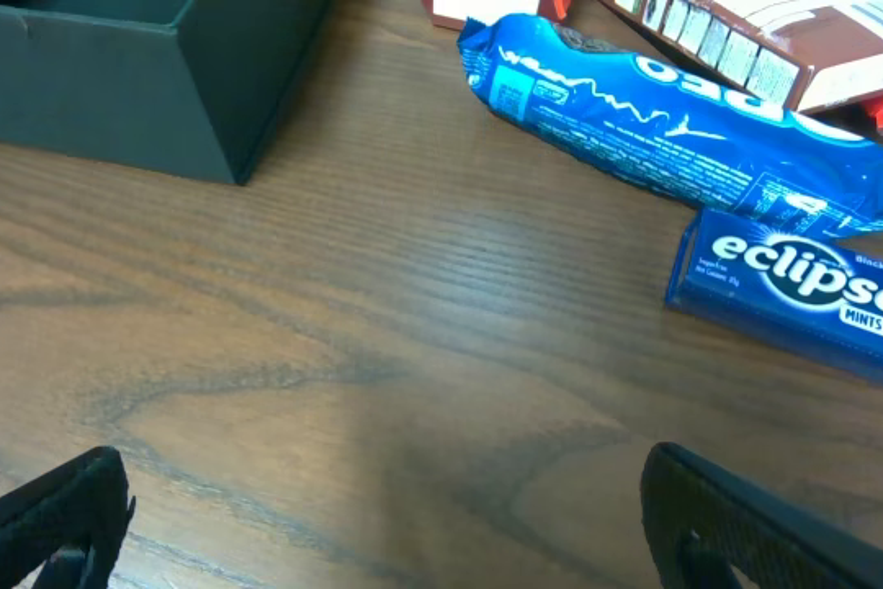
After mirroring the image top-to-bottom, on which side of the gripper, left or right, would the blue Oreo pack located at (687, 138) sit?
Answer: right
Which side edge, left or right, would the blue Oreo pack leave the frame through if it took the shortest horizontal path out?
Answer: right
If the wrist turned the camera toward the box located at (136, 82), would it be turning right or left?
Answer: left
